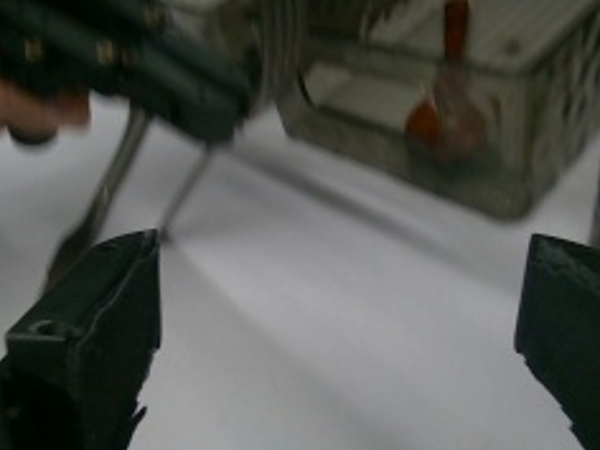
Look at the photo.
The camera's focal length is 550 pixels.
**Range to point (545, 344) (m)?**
0.087 meters.

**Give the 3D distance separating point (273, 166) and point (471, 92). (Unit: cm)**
13.2 centimeters.

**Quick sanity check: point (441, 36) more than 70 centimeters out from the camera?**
No.

